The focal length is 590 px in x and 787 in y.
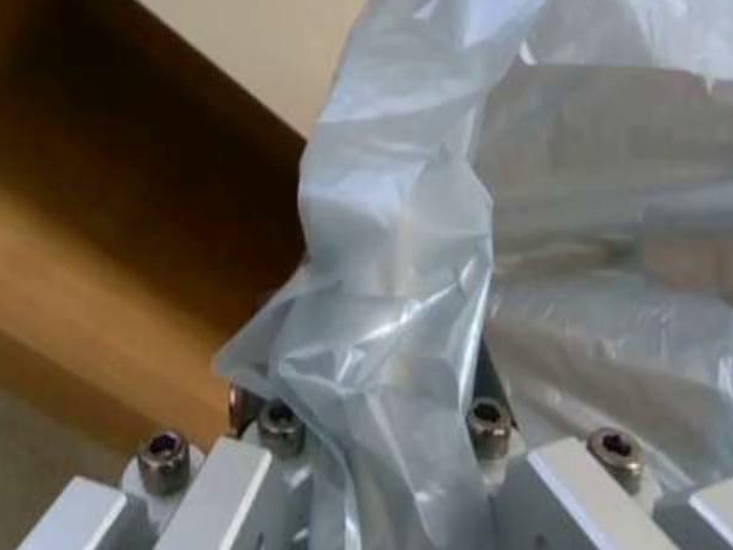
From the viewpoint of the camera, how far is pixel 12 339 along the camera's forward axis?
356 mm

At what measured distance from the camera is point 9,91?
435 mm

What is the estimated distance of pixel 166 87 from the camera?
0.570 m

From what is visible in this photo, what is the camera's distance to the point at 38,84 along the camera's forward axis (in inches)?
18.07

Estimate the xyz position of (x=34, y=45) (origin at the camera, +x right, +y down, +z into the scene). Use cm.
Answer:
(-28.5, -14.8, 47.4)

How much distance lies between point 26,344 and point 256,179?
0.285 meters

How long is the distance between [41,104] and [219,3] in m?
0.288

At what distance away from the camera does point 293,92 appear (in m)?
0.271

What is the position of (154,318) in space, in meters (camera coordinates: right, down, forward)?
(-0.163, 0.025, 0.437)

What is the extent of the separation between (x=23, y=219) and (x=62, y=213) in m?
0.030

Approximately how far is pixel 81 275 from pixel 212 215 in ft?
0.480

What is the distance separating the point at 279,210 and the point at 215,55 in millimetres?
345

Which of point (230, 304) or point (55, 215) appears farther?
point (230, 304)

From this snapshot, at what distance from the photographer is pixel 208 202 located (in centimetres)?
53.6

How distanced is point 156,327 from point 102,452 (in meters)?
0.083

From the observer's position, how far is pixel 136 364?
0.409 meters

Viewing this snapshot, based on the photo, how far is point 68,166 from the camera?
444 millimetres

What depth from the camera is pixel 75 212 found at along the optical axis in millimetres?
428

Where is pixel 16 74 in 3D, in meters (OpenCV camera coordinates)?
(-0.285, -0.123, 0.447)

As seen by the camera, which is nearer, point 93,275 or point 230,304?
point 93,275
